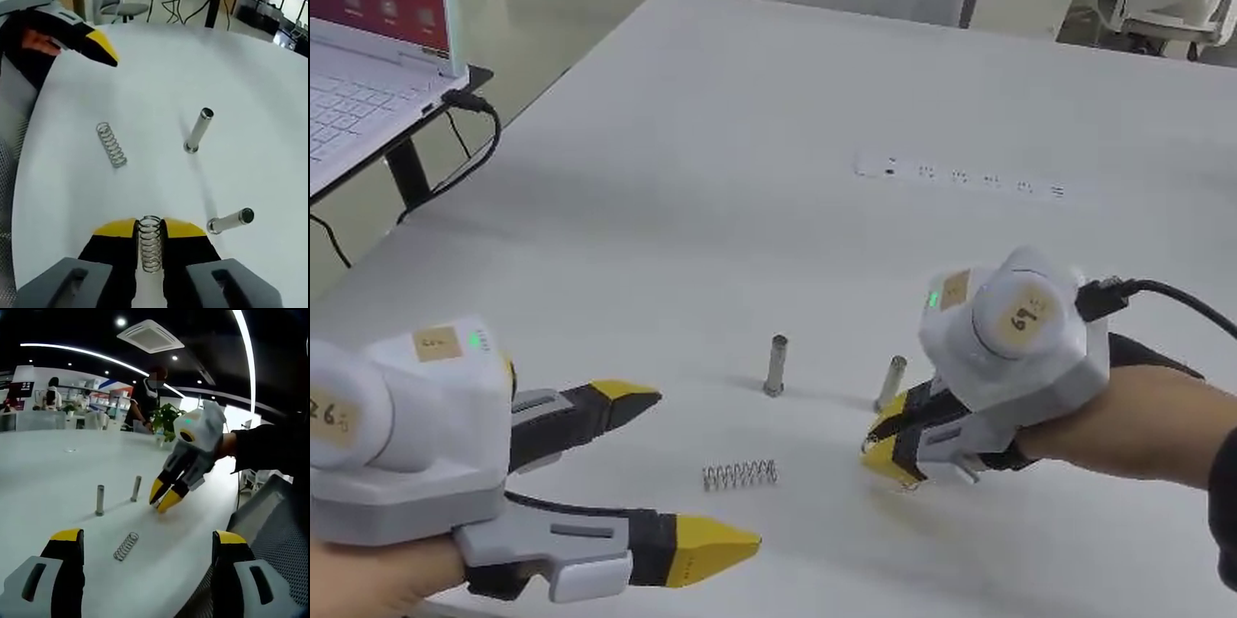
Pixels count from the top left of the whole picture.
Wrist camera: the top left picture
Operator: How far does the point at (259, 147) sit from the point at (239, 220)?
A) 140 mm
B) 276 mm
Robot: A
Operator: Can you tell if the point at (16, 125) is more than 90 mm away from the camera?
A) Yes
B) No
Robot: A
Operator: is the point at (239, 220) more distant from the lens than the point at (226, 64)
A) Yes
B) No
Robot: B
